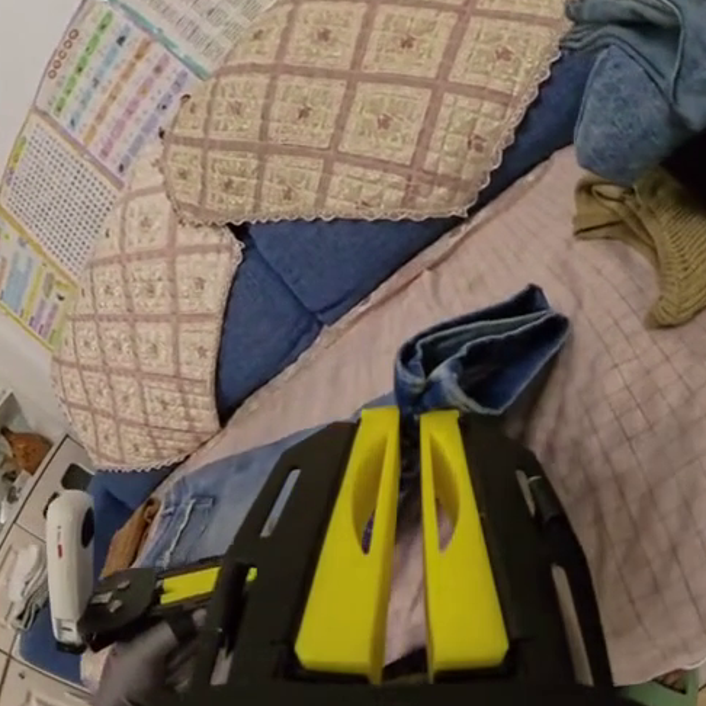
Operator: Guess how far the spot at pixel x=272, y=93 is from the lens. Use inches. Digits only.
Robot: 26.0
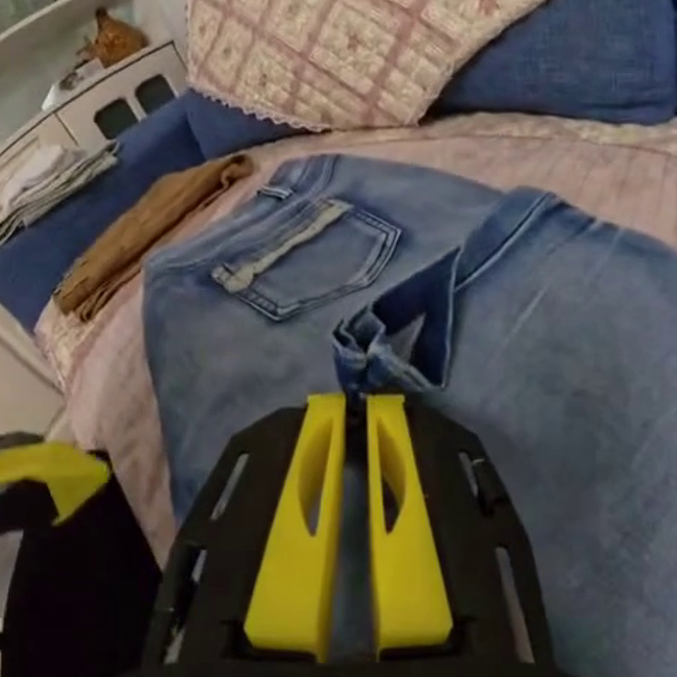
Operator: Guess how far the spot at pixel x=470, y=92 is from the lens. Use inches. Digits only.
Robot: 17.9
